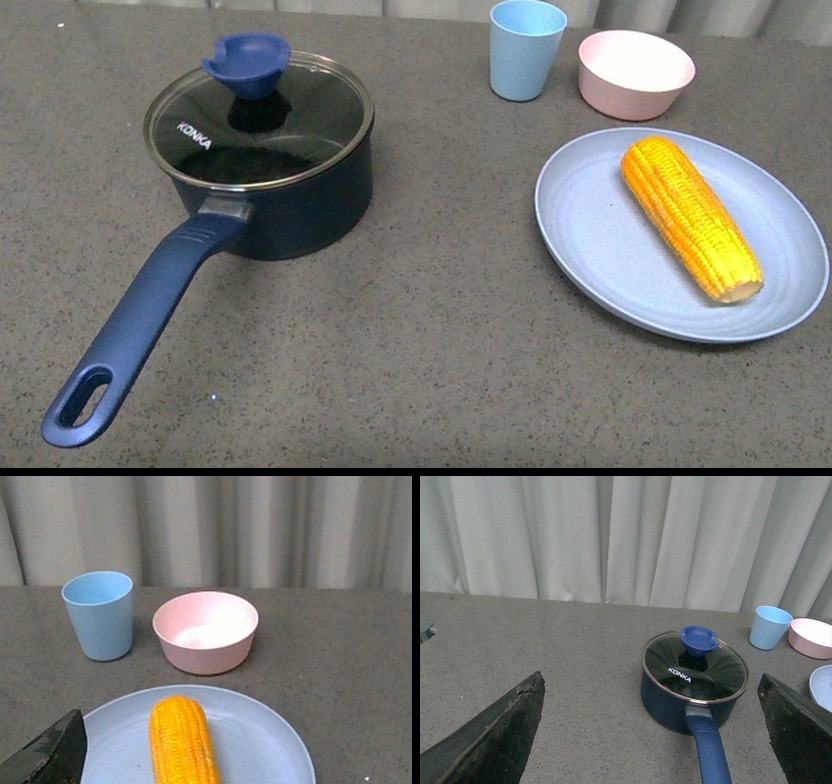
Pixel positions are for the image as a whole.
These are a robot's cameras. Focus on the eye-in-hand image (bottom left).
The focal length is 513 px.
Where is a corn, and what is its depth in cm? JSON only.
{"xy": [187, 782], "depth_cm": 37.7}
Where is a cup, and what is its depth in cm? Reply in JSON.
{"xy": [100, 613], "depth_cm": 54.1}
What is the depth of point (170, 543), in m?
0.72
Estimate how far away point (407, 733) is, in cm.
48.3
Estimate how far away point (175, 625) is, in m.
0.61
